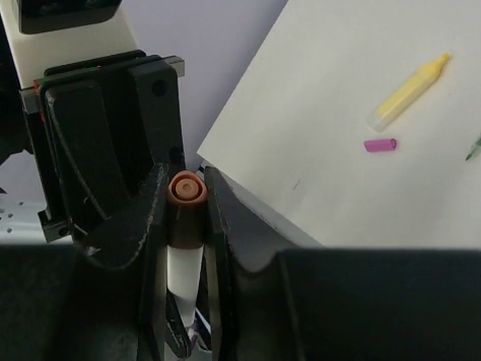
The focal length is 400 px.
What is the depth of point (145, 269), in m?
0.068
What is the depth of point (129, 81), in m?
0.177
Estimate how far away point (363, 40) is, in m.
0.519
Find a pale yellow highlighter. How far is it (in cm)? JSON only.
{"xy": [427, 73], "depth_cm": 40.4}
